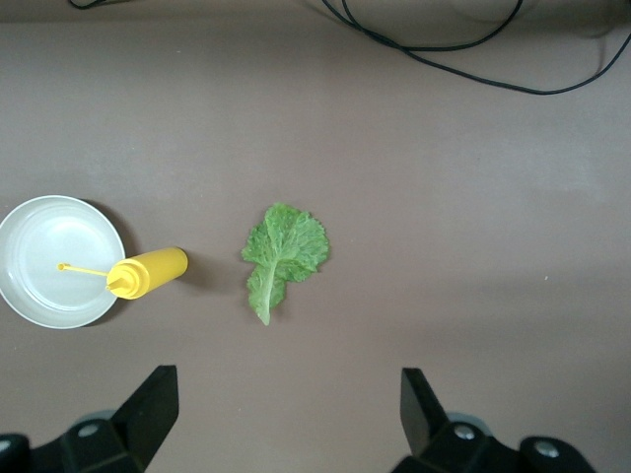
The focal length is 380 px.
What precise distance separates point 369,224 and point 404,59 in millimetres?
246

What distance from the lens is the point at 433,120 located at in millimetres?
560

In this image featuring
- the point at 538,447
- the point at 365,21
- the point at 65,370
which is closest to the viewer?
the point at 538,447

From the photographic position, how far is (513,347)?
0.581m

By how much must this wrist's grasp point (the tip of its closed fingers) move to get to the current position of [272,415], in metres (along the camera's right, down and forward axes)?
(-0.060, 0.218, 0.431)

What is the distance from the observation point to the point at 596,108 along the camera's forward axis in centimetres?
55.5

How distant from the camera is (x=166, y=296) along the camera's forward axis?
584mm

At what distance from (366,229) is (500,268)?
0.694 ft

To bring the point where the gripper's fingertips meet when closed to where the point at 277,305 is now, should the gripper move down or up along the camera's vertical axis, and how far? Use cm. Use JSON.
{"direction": "down", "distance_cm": 4.4}

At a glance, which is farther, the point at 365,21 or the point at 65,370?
the point at 65,370

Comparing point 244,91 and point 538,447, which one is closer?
point 538,447

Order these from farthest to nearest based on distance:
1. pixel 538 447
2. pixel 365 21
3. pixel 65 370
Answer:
pixel 65 370 → pixel 365 21 → pixel 538 447

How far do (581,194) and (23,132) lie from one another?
841 mm

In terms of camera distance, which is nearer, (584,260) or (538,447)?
(538,447)

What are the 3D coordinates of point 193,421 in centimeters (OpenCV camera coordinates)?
(-19.6, 28.9, 59.8)

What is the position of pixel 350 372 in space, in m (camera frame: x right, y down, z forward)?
(0.050, 0.208, 0.588)

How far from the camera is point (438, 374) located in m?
0.586

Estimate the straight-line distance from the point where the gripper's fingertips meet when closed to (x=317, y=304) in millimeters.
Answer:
420

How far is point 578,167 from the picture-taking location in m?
0.561

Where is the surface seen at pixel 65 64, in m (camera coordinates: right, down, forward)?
(-0.374, -0.257, 0.560)

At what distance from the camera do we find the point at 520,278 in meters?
0.574

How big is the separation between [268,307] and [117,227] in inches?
10.33

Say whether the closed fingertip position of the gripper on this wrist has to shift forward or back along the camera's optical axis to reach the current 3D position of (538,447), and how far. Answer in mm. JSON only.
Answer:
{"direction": "back", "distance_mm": 68}

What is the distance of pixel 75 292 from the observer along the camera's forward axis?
0.578 m

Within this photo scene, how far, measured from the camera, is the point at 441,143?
0.562 m

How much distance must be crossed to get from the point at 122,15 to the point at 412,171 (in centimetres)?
48.4

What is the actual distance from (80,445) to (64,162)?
59.4 centimetres
